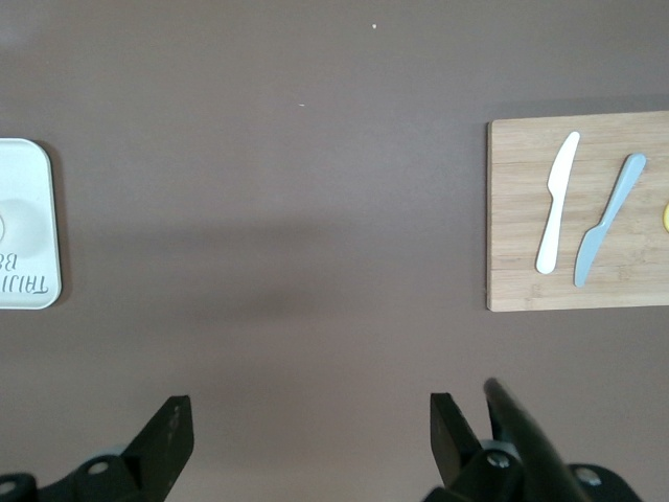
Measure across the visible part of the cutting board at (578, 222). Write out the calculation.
Physical size ≈ 24.0 cm
Opposite edges: (578, 116), (578, 307)
Size in the image = 307 - 116 = 191 px
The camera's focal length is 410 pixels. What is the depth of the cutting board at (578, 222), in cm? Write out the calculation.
Distance = focal length * physical size / size in the image = 410 * 24.0 / 191 = 51.5 cm
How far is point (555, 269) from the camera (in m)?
0.512
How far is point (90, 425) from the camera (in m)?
0.565
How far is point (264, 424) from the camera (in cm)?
55.8
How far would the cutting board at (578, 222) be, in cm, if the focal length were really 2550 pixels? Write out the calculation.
Distance = focal length * physical size / size in the image = 2550 * 24.0 / 191 = 320.4 cm
